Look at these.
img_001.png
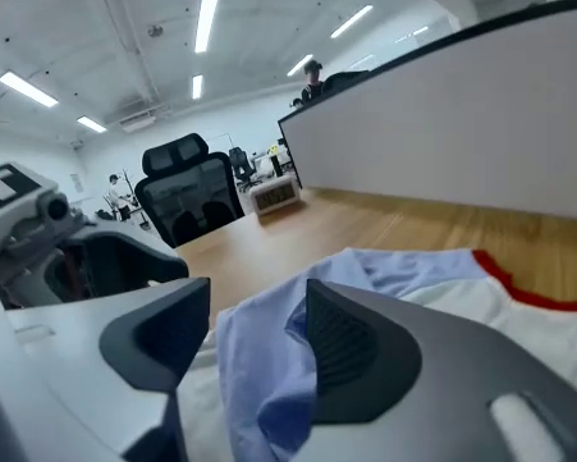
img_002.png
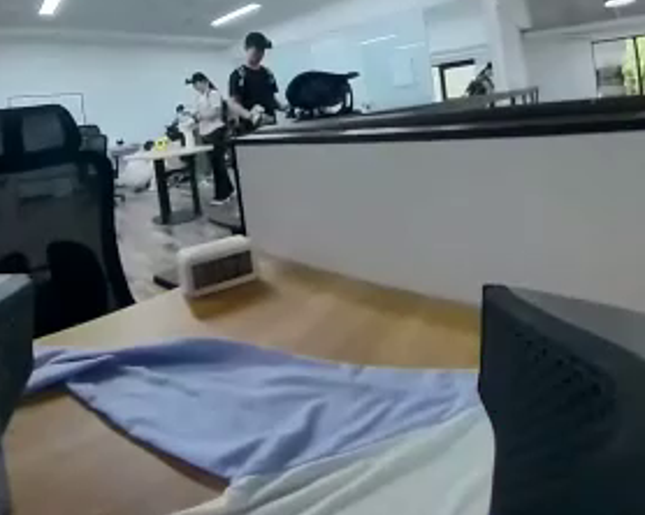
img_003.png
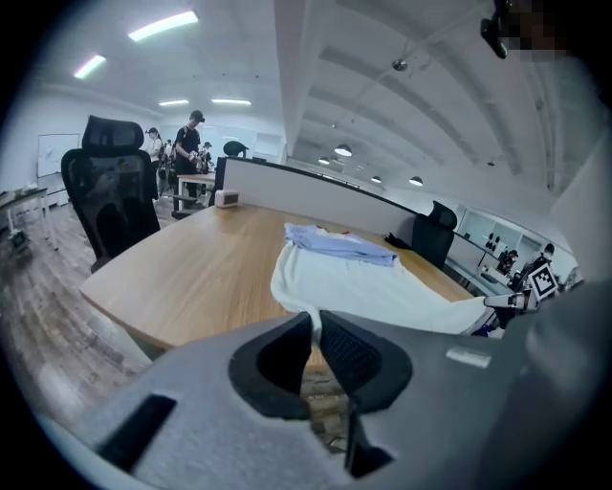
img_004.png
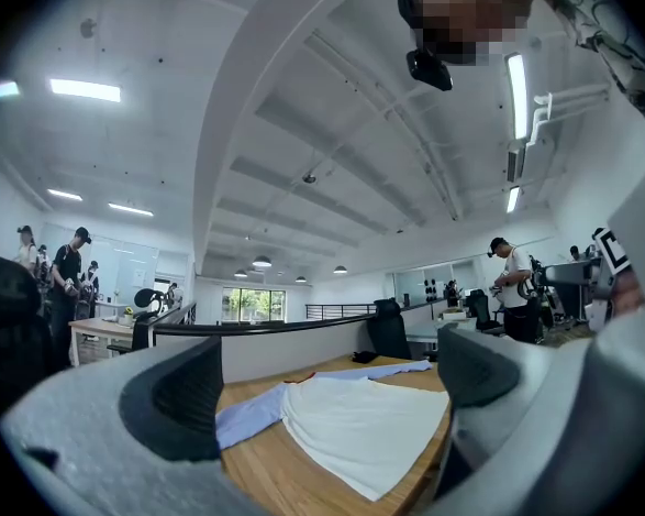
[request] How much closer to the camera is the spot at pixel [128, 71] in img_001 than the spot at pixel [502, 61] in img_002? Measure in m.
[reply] 1.72
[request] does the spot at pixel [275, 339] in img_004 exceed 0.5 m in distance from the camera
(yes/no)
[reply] Yes
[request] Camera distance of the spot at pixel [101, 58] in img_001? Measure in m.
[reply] 1.53
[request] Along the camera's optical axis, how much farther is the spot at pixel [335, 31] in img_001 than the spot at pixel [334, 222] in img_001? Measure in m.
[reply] 2.43
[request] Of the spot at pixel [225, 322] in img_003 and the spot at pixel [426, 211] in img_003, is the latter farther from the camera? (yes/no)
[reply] Yes
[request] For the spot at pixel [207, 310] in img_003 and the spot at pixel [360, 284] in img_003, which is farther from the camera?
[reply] spot at pixel [360, 284] in img_003
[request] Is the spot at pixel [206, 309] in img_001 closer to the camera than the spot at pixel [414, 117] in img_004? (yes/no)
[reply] Yes
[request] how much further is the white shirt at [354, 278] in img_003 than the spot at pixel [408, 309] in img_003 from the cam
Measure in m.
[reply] 0.09
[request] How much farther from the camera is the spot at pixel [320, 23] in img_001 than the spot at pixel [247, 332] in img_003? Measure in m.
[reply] 3.10
